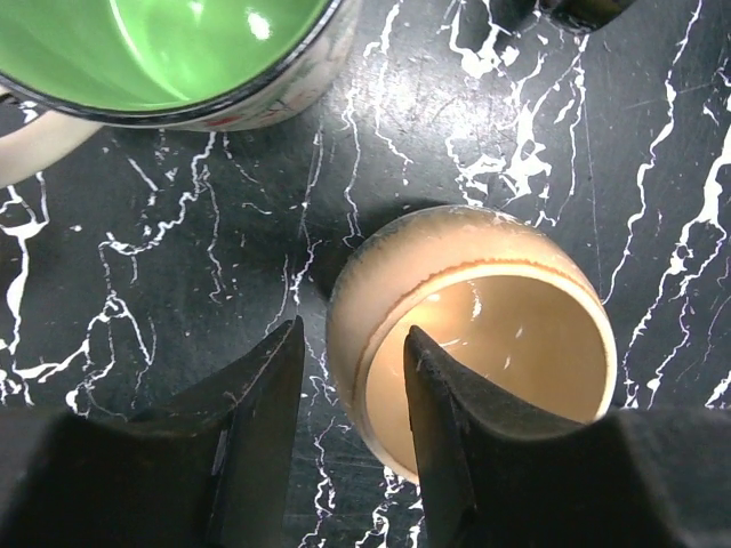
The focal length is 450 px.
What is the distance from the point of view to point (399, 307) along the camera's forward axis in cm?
12.9

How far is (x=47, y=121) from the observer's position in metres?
0.163

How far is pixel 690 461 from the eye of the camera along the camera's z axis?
1.25 inches

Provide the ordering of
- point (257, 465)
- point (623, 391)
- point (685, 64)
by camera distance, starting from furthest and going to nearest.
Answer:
point (623, 391), point (685, 64), point (257, 465)

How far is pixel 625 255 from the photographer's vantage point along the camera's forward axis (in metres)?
0.224

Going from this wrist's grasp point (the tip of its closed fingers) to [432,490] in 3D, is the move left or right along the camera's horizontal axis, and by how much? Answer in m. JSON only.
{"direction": "right", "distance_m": 0.017}

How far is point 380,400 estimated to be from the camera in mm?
164

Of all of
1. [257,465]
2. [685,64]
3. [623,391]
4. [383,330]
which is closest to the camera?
[257,465]

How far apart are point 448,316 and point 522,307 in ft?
0.118

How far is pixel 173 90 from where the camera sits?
18.6 cm

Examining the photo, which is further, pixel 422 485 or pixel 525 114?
pixel 525 114

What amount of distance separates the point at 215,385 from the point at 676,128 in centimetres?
23.0

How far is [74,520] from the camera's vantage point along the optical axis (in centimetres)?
3.7

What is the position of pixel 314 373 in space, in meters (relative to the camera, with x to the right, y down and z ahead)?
(-0.022, 0.051, 0.235)

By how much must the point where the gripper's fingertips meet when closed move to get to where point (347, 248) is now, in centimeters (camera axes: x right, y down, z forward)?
(-0.3, -3.3, 6.6)

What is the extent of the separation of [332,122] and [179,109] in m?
0.113

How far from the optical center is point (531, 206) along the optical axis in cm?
21.4

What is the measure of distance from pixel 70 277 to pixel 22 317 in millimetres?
34

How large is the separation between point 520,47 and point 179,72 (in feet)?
0.476

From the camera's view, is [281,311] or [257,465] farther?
[281,311]

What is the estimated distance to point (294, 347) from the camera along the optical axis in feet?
0.423

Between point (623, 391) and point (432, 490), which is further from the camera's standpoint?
point (623, 391)

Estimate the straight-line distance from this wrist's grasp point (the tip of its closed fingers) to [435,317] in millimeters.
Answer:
68

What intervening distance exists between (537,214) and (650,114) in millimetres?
66

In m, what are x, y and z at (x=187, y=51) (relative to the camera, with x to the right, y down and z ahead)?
(-0.070, -0.093, 0.182)

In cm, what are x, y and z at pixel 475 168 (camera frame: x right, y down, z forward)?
(5.5, -5.0, 20.7)

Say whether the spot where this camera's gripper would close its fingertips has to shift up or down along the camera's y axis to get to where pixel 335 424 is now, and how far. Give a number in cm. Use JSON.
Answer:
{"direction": "down", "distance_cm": 6.2}
